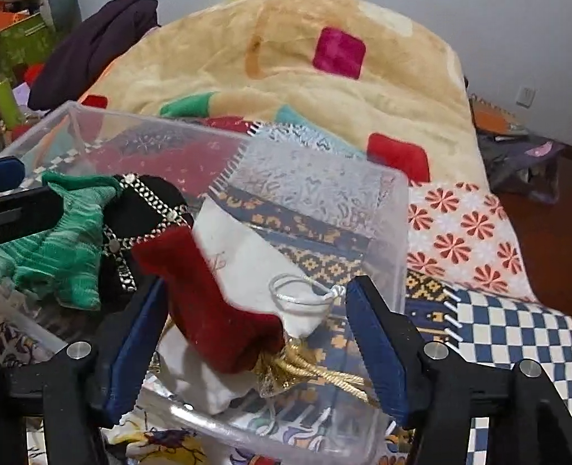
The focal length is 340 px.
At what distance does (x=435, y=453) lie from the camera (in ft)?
0.17

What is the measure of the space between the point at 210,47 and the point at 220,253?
509mm

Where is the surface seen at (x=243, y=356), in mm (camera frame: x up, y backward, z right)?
(-51, -134, -17)

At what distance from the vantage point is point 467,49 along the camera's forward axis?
115.8cm

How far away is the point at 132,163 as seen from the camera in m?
0.24

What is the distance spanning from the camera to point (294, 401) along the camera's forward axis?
16.9 cm

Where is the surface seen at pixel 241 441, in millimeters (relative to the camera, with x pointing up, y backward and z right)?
(-66, -93, -12)

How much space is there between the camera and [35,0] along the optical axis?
102.1 centimetres

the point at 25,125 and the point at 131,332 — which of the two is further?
the point at 25,125

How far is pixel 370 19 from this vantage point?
1.750 ft

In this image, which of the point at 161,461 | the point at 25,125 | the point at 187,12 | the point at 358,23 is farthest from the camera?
the point at 187,12

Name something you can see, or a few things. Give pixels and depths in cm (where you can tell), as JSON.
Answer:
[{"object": "red velvet pouch", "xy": [204, 303]}, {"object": "clear plastic box", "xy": [382, 220]}, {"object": "white drawstring bag", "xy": [248, 259], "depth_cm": 19.1}]

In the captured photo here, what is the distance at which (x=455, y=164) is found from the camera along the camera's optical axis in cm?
44.9

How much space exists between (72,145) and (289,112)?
0.836ft

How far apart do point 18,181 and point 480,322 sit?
304 millimetres

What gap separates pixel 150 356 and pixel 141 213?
14.6 cm

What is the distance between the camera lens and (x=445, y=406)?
61 mm
